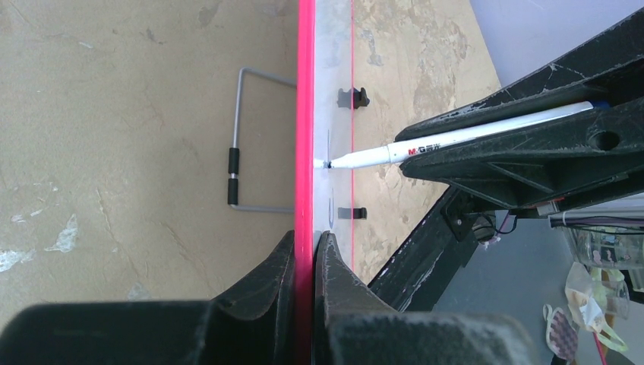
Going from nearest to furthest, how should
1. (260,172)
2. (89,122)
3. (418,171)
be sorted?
(418,171) < (89,122) < (260,172)

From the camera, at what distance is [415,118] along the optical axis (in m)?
0.55

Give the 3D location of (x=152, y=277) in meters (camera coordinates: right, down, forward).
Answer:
(-0.159, 0.083, 0.293)

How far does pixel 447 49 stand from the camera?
0.62 meters

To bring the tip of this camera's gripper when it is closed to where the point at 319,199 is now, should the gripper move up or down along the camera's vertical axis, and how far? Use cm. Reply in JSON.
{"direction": "up", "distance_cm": 1.9}

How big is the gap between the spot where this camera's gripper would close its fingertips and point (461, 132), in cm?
8.7

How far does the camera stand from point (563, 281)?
33.09 inches

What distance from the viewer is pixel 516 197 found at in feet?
0.57

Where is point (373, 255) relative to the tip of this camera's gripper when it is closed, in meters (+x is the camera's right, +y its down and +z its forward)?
(0.073, 0.074, 0.309)

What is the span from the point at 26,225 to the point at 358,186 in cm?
34.4

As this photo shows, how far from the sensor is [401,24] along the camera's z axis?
547 millimetres

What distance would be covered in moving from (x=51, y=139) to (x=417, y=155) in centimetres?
28.7

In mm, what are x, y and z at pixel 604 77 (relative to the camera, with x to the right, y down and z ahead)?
(116, -45, 134)

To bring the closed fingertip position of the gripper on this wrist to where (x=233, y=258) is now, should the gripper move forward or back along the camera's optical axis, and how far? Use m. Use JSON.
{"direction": "forward", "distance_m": 0.191}

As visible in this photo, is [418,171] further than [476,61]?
No

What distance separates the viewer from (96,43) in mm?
285

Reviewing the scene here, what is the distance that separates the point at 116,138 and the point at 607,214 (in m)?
0.91

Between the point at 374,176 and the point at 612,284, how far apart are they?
3.892 ft

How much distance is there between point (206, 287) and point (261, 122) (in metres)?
0.19

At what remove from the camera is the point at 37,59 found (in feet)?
0.85

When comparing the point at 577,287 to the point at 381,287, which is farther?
the point at 577,287

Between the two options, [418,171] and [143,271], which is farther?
[143,271]

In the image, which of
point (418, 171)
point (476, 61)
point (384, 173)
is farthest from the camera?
point (476, 61)

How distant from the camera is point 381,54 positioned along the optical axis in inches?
20.04

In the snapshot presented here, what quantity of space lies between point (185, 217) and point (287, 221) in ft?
0.37

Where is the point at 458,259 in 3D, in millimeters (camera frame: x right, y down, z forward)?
(230, 130, 568)

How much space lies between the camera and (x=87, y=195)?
0.27m
